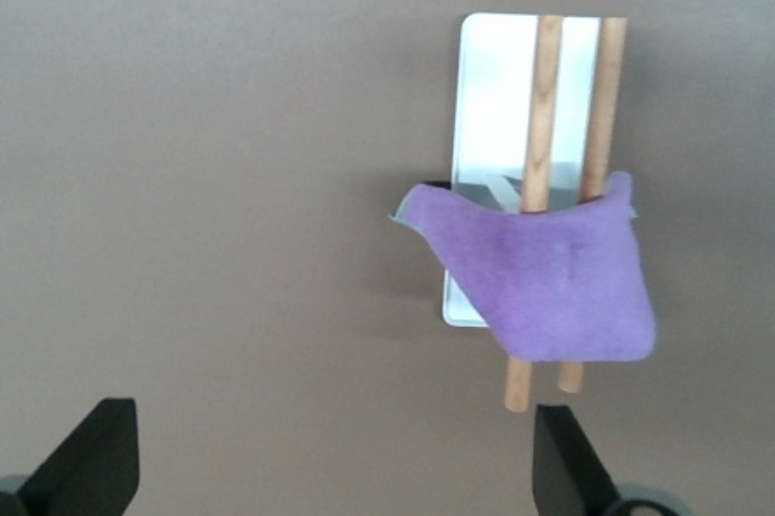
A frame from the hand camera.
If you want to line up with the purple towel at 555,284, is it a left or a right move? right
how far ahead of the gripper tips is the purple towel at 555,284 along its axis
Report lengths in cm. 22.4
